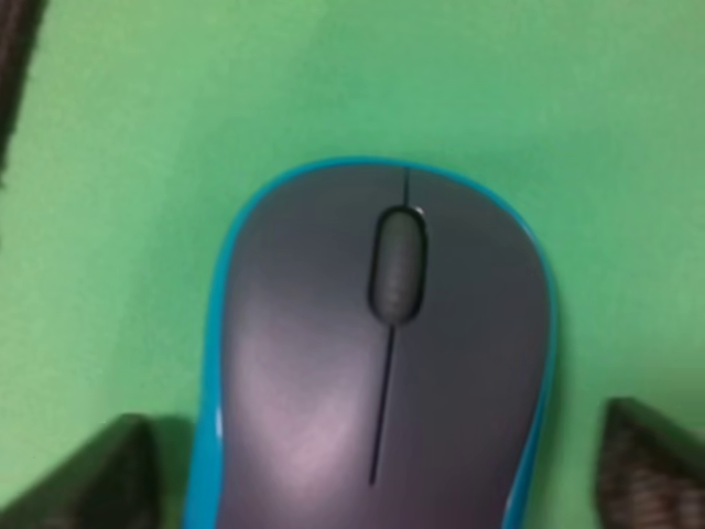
> Depth of the spot at (472, 86) from the viewer? A rough figure will do. Spell it out.
Fourteen centimetres.
> Can you estimate how far the spot at (415, 453) is from the spot at (357, 333)? A rough figure will do. Spell it out.
Two centimetres.
> Would you say the spot at (415, 453) or the spot at (641, 326) is farther from the camera?
The spot at (641, 326).
> Could you estimate how far the spot at (324, 53) is from the camera? A rough figure will do. Spell it out.
Fourteen centimetres.
